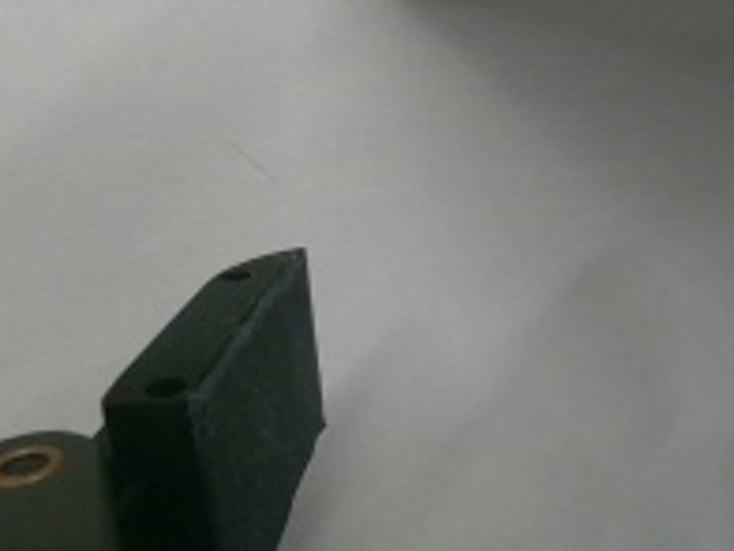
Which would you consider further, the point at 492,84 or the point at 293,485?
the point at 492,84

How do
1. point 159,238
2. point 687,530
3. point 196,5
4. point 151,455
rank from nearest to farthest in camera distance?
1. point 151,455
2. point 687,530
3. point 159,238
4. point 196,5

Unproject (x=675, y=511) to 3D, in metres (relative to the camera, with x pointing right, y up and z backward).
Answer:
(0.046, -0.035, -0.115)

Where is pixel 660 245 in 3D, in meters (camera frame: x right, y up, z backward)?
(0.052, 0.006, -0.139)

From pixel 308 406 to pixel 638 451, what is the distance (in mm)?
55

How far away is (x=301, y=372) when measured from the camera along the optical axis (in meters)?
0.092

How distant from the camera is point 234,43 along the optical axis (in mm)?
158

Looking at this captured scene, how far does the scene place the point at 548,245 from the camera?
0.454 ft

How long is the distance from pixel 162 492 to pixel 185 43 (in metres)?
0.107

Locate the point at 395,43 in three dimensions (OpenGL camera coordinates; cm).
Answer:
(0.6, 4.4, -16.0)

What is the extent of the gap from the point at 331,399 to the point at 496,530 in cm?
3.1

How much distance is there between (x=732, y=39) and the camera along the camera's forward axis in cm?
16.6

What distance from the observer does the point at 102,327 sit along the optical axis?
0.422ft

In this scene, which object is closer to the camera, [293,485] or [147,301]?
[293,485]

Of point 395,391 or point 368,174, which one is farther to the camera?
point 368,174

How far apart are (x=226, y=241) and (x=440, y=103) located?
0.157ft

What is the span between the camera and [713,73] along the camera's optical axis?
0.527ft

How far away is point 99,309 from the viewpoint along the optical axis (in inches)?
5.12

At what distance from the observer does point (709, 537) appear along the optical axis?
0.371 ft

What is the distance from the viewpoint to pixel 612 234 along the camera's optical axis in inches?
5.52

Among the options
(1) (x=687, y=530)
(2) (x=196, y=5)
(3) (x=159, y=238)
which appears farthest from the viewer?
(2) (x=196, y=5)

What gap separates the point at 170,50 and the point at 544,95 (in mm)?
69

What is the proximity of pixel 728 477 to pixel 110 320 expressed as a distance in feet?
0.320
